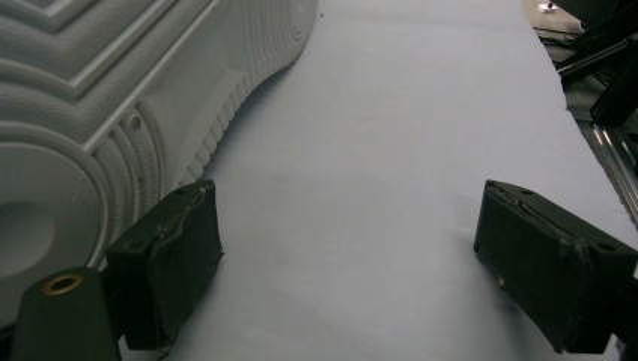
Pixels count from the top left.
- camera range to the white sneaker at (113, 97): 7.4 cm
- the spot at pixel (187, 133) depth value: 10.3 cm
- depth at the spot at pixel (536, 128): 14.5 cm
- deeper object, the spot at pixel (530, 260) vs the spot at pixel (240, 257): The spot at pixel (240, 257)
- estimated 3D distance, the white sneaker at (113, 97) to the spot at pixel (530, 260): 10.1 cm
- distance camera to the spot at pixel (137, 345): 6.4 cm
